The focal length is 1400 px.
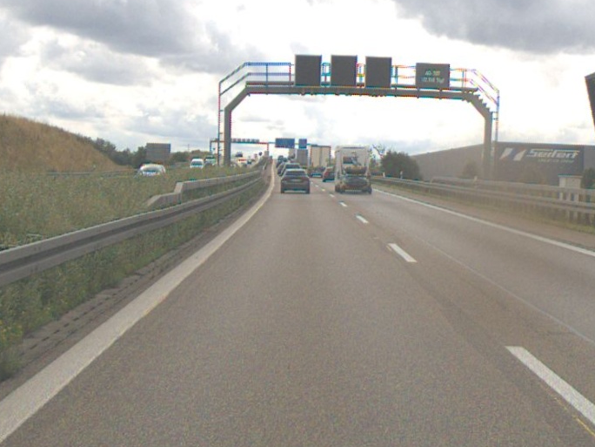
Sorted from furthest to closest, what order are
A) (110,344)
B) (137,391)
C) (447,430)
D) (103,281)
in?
1. (103,281)
2. (110,344)
3. (137,391)
4. (447,430)

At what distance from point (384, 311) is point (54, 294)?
3.67 m

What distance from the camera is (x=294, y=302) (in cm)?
1688

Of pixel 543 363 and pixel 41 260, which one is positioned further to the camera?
pixel 41 260

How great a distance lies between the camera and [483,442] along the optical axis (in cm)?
821

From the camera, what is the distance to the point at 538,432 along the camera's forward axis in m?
8.41

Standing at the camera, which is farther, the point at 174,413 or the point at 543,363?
the point at 543,363

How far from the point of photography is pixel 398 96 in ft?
241

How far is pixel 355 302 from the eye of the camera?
1693 cm

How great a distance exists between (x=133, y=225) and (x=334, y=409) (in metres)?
11.8

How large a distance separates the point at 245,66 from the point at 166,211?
155ft

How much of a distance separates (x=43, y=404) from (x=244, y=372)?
6.52 feet

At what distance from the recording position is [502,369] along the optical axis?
11.3 m

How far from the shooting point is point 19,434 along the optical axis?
846 centimetres

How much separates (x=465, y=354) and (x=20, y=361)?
12.8 feet

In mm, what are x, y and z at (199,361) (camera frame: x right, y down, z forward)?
(-799, 1075, 11648)

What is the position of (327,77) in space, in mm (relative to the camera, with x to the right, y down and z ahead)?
(1545, -7218, 72570)

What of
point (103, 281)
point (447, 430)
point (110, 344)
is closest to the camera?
point (447, 430)

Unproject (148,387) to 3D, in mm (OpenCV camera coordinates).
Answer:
(-1074, 1120, 10232)

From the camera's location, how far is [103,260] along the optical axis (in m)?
18.0

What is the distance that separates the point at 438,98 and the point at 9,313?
204 feet

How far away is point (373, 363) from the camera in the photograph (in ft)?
37.8

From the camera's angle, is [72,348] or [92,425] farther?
[72,348]
